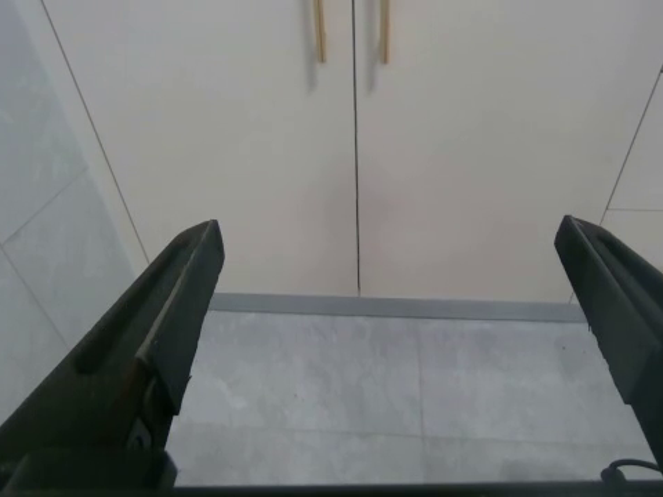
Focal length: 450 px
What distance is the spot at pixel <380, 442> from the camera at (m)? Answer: The camera is 0.809 m from the spot at pixel <380, 442>.
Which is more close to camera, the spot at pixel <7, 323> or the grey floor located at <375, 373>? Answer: The spot at pixel <7, 323> is closer to the camera.
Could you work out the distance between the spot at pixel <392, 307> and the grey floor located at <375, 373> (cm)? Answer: Roughly 16.6 cm.
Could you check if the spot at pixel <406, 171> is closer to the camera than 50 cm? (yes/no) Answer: No.
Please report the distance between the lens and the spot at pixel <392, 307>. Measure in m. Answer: Around 1.016 m.
